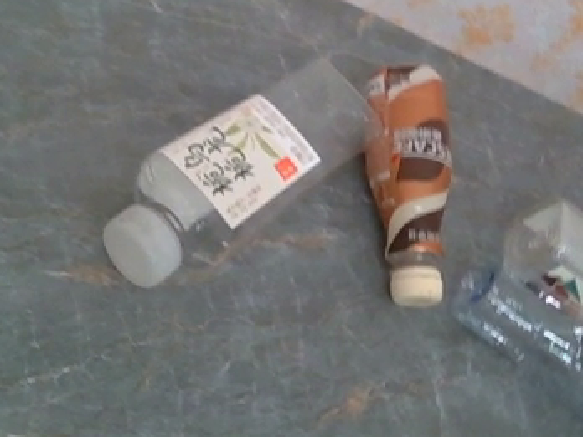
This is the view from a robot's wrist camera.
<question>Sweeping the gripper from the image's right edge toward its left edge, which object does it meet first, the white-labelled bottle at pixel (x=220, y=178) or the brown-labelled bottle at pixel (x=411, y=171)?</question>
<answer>The brown-labelled bottle.</answer>
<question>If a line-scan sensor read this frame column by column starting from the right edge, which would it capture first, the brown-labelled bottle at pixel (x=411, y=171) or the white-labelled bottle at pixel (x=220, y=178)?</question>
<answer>The brown-labelled bottle.</answer>
